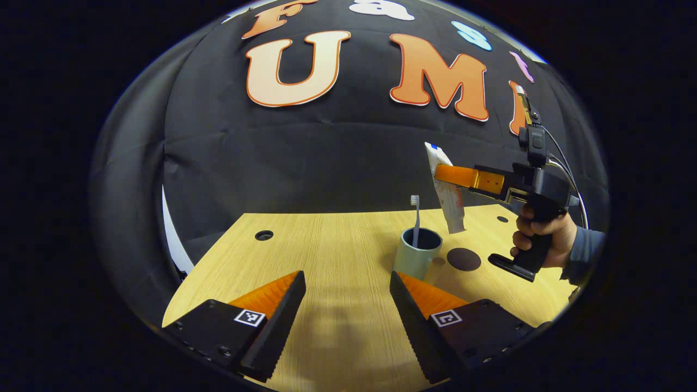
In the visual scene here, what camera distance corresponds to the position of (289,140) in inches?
18.01

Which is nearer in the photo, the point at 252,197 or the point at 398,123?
the point at 398,123

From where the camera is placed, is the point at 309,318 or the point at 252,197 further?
the point at 252,197

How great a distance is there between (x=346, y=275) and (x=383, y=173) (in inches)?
13.94

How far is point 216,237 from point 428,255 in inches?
26.36

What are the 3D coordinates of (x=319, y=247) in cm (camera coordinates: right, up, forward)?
(-7.5, -14.5, 43.7)

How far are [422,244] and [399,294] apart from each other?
0.827 ft

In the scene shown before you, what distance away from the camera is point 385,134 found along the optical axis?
0.459 metres

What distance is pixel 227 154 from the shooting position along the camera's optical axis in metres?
0.457

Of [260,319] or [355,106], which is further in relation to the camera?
[355,106]

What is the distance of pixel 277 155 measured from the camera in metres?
0.481

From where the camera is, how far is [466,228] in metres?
0.486

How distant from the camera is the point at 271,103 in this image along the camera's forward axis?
38.8cm

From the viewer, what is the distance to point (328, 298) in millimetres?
284

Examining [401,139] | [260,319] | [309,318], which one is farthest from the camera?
[401,139]

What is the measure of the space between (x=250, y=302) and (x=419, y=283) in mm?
128

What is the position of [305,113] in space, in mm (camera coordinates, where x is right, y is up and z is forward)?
(-117, 268, 415)

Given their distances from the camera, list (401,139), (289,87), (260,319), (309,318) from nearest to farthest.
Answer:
(260,319), (309,318), (289,87), (401,139)

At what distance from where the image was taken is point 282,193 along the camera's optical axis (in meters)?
0.553

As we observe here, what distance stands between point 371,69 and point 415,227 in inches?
18.57

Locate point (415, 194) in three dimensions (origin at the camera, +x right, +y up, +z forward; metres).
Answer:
(0.239, 0.020, 0.581)

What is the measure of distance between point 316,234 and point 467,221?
0.534 m

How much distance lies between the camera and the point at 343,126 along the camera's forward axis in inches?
17.41
